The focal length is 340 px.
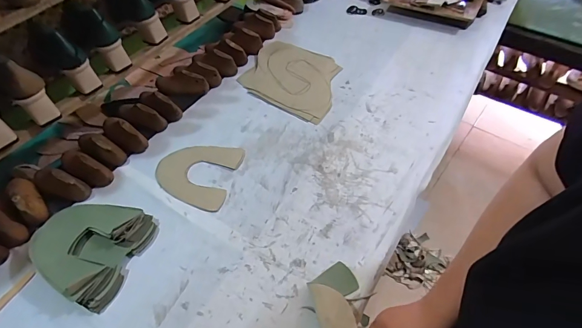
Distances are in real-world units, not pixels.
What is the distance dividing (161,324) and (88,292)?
0.422 feet

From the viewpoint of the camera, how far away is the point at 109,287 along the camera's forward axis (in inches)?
22.26

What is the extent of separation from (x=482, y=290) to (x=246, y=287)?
373 millimetres

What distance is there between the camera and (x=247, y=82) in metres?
0.88

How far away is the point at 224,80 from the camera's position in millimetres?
895

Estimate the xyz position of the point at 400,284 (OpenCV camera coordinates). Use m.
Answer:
(0.414, 0.455, 1.299)

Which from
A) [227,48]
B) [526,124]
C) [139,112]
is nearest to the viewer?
[139,112]

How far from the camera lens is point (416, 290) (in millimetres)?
1293

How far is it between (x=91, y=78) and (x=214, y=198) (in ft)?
1.20

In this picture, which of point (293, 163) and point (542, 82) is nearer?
point (293, 163)

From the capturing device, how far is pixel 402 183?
25.80 inches

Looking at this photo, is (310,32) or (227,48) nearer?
(227,48)

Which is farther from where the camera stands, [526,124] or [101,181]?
[526,124]

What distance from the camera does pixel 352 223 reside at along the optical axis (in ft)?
2.04

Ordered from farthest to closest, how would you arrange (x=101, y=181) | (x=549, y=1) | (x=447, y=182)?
(x=447, y=182), (x=549, y=1), (x=101, y=181)

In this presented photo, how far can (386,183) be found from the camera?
2.189 feet

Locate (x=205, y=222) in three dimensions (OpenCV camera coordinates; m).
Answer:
(-0.160, 0.110, 0.646)

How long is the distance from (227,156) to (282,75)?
276 mm

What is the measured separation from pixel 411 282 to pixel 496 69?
3.016ft

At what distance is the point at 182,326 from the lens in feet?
1.75

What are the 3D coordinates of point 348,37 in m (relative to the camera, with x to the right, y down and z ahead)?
(0.162, -0.355, 0.960)

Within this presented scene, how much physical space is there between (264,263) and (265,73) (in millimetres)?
502

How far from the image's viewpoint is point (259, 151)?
741mm
